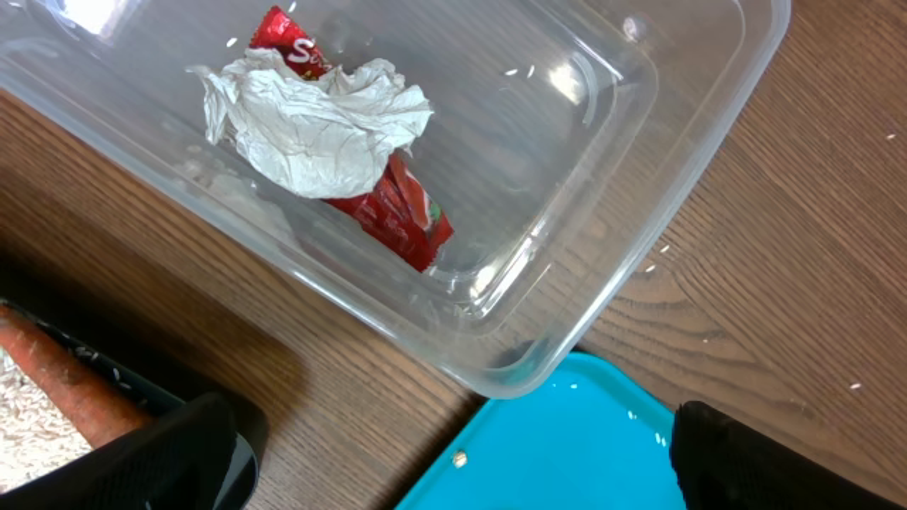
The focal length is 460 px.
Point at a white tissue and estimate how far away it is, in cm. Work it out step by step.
Location: (322, 128)
Endpoints: (206, 116), (419, 135)
Span in pixels = √((419 − 206)² + (135 − 116)²) = 214 px
Actual span ≈ 9.4 cm
Distance from the camera = focal length × actual span ÷ span in pixels = 460 × 9.4 ÷ 214 = 20.2 cm
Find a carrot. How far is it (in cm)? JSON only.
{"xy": [105, 417], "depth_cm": 22.6}
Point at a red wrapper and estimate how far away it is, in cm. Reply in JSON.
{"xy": [394, 211], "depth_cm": 22.7}
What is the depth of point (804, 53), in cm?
27.4
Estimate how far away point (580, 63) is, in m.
0.259
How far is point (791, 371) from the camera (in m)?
0.292
